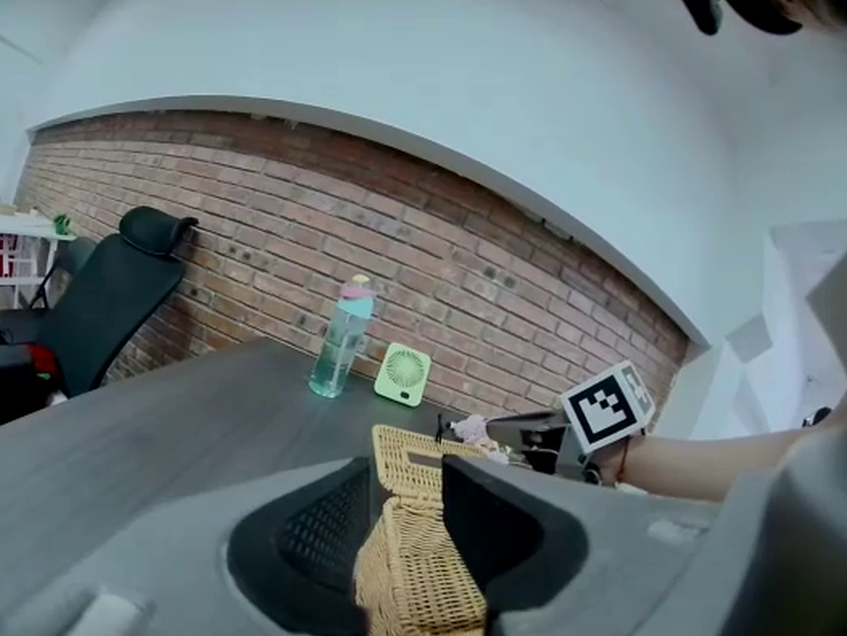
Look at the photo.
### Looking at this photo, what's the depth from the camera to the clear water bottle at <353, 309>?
49 cm

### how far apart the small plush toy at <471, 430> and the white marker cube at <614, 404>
37 cm

